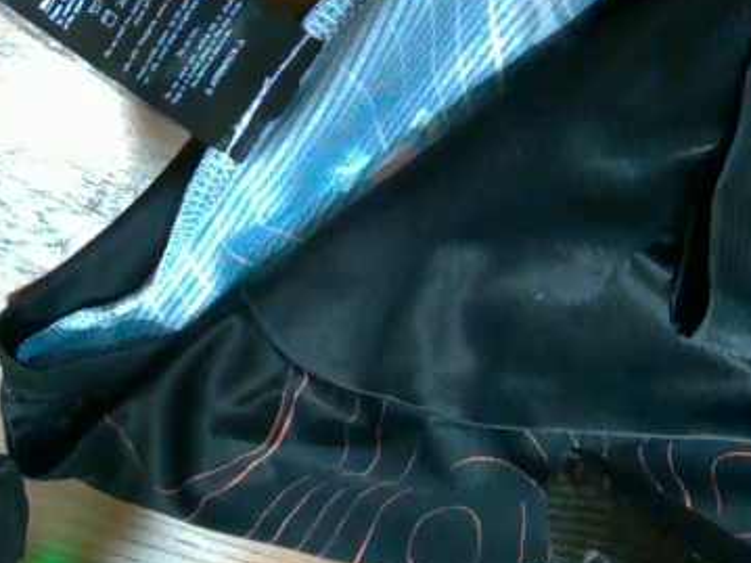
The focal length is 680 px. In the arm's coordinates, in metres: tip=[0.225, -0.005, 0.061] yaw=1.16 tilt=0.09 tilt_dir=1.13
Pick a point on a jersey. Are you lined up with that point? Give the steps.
Jersey: at (513, 331)
Spot straight below the gripper: (256, 260)
Gap right in the image ≈ 0.065 m
Gap up in the image ≈ -0.022 m
Image right, in the arm's axes = (cos(yaw), sin(yaw)) = (cos(1.16), sin(1.16)) = (0.399, 0.917)
Image up, in the arm's axes = (-sin(yaw), cos(yaw)) = (-0.917, 0.399)
Move = gap right * image right + gap up * image up = 0.065 * (0.399, 0.917) + (-0.022) * (-0.917, 0.399) = (0.046, 0.051) m
New position = tip + move = (0.225, -0.005) + (0.046, 0.051) = (0.271, 0.046) m
Length of the move = sqrt(0.046^2 + 0.051^2) = 0.069 m
Lined up (within 0.02 m)? 0.069 >= 0.02, so no
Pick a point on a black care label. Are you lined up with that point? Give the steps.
Black care label: at (147, 17)
Spot straight below the gripper: (256, 260)
Gap right in the image ≈ -0.021 m
Gap up in the image ≈ 0.054 m
Image right, in the arm's axes = (cos(yaw), sin(yaw)) = (cos(1.16), sin(1.16)) = (0.399, 0.917)
Image up, in the arm's axes = (-sin(yaw), cos(yaw)) = (-0.917, 0.399)
Move = gap right * image right + gap up * image up = -0.021 * (0.399, 0.917) + 0.054 * (-0.917, 0.399) = (-0.058, 0.002) m
New position = tip + move = (0.225, -0.005) + (-0.058, 0.002) = (0.167, -0.003) m
Length of the move = sqrt((-0.058)^2 + 0.002^2) = 0.058 m
Lined up (within 0.02 m)? 0.058 >= 0.02, so no
